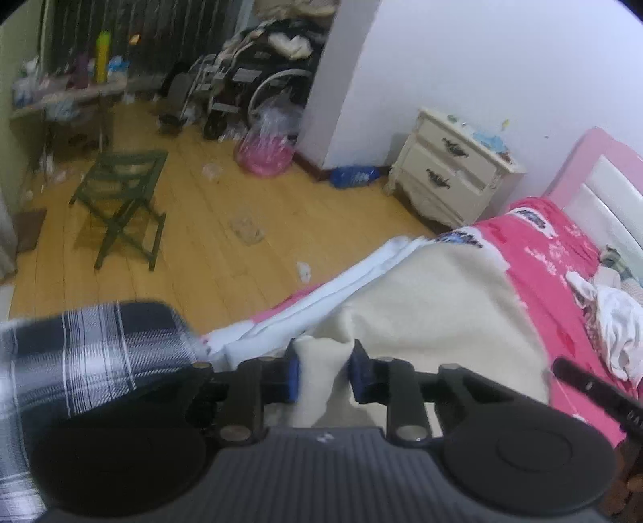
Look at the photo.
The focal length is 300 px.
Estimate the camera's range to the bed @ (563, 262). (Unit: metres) 0.744 metres
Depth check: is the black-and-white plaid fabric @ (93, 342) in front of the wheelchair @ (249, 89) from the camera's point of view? yes
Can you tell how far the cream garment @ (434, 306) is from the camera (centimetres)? 16.9 centimetres
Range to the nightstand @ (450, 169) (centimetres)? 130.7 centimetres
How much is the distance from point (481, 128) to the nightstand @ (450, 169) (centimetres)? 48.7 centimetres
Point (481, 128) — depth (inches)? 56.5 inches
